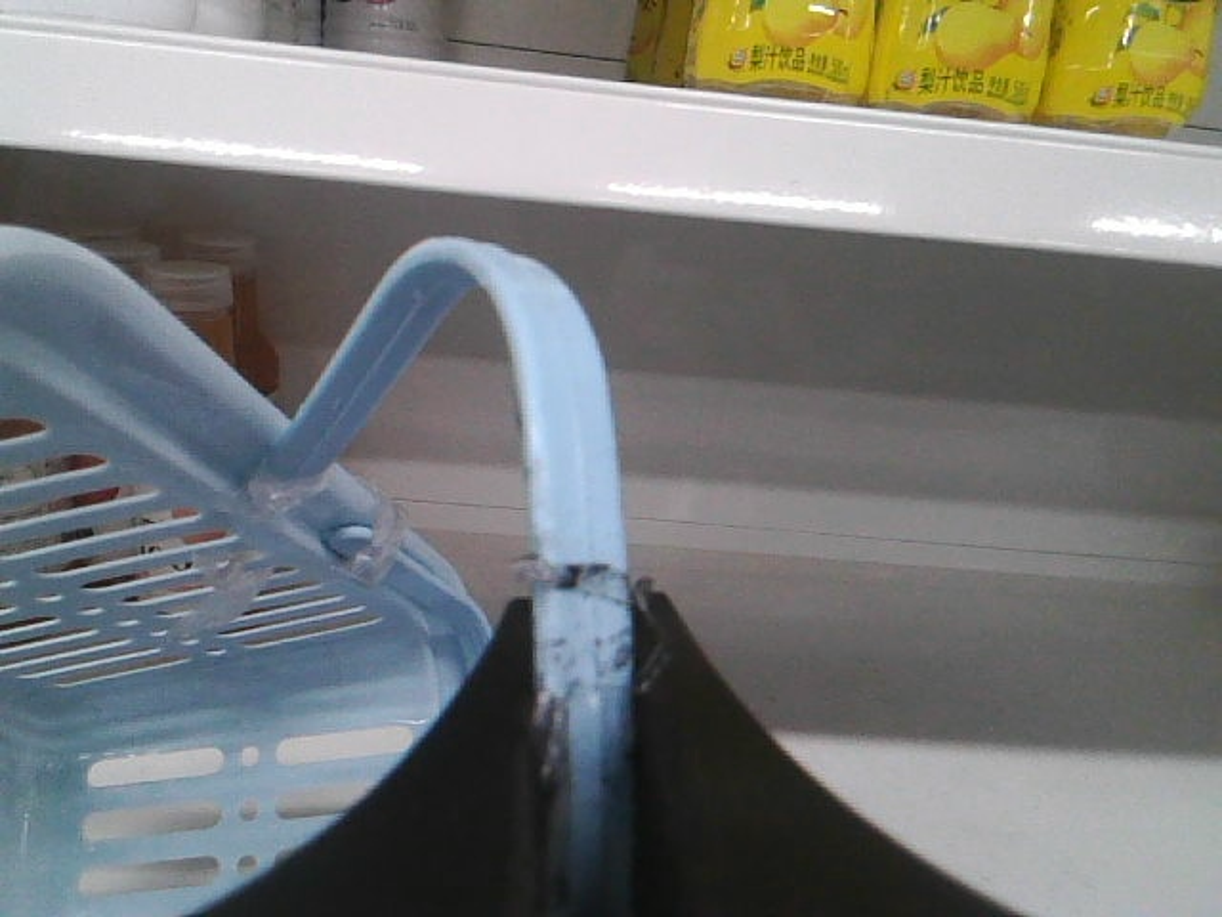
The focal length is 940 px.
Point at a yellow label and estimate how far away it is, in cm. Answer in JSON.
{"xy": [804, 48], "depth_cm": 31.7}
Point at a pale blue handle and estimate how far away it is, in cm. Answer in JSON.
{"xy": [583, 625], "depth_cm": 9.1}
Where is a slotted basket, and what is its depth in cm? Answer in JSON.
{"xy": [231, 629], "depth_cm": 29.0}
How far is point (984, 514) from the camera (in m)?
0.68
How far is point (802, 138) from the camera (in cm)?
24.9
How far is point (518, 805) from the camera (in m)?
0.07
